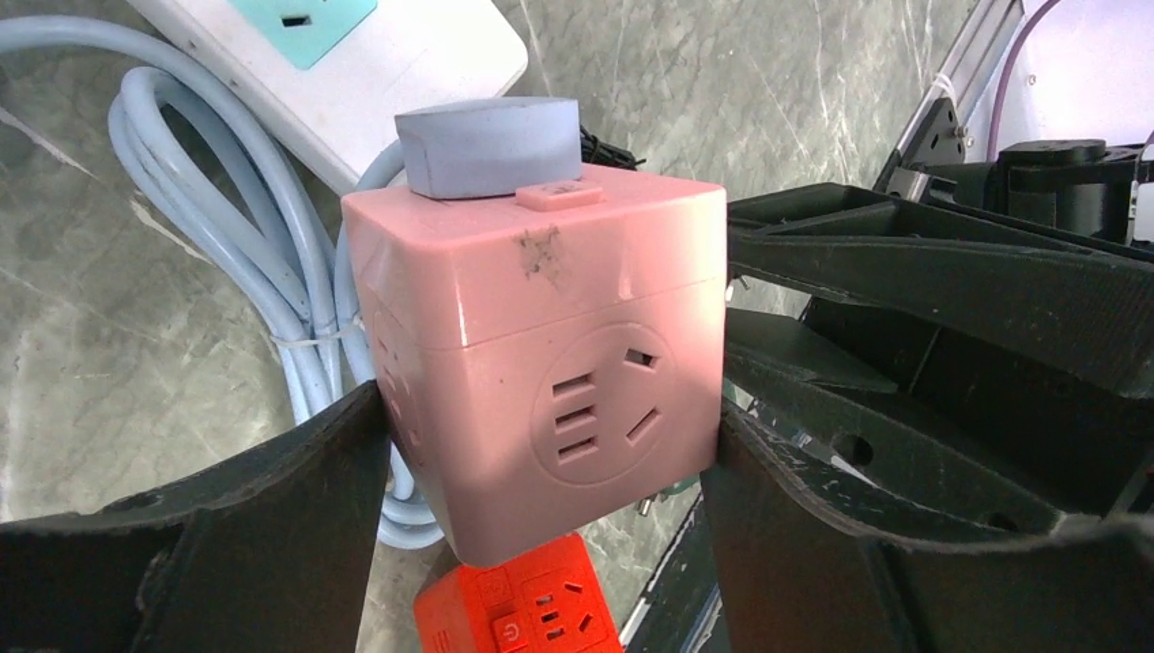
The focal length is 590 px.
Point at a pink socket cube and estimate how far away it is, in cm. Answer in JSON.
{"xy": [542, 293], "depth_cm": 9.0}
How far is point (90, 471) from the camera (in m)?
0.19
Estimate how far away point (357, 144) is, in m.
0.19
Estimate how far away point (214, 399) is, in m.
0.20
